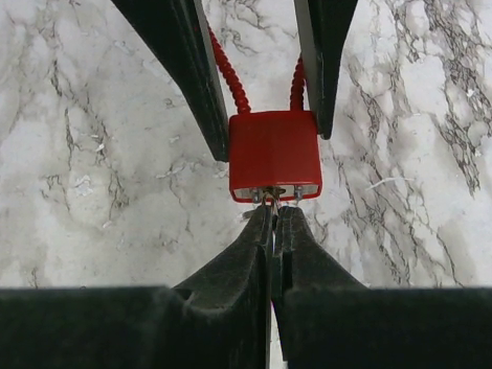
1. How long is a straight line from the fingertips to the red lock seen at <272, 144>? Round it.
1 inch.
